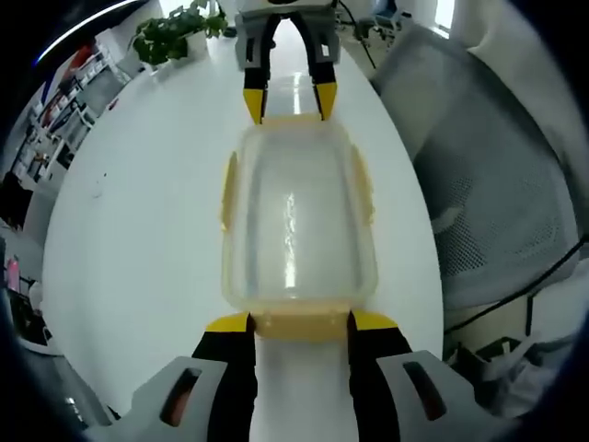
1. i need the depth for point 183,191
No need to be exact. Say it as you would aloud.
twenty-three centimetres
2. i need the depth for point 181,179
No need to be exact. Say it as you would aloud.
twenty-four centimetres
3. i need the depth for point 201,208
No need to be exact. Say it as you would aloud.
twenty-two centimetres
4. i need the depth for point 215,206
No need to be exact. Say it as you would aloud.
twenty-two centimetres
